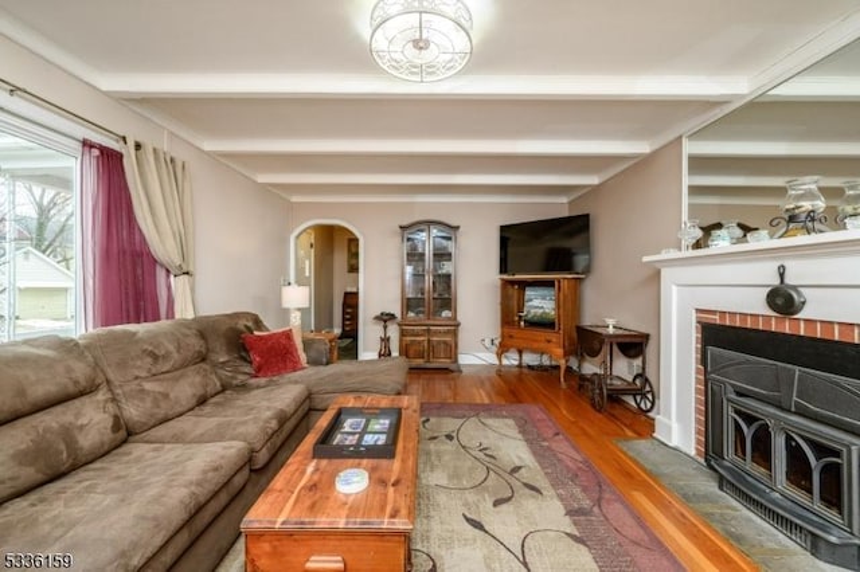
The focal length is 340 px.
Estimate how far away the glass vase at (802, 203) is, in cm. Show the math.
Endpoints: (799, 177), (799, 236)
Physical size: about 30.0 cm
Apparent size = 236 - 177 = 59 px
Distance from the camera = focal length * physical size / apparent size = 340 * 30.0 / 59 = 172.9 cm
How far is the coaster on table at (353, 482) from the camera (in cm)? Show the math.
Endpoints: (334, 481), (369, 481)
Physical size: about 12.5 cm
Apparent size = 369 - 334 = 35 px
Distance from the camera = focal length * physical size / apparent size = 340 * 12.5 / 35 = 121.4 cm
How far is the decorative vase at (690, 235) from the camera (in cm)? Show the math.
Endpoints: (690, 220), (690, 249)
Physical size: about 21.4 cm
Apparent size = 249 - 220 = 29 px
Distance from the camera = focal length * physical size / apparent size = 340 * 21.4 / 29 = 250.9 cm
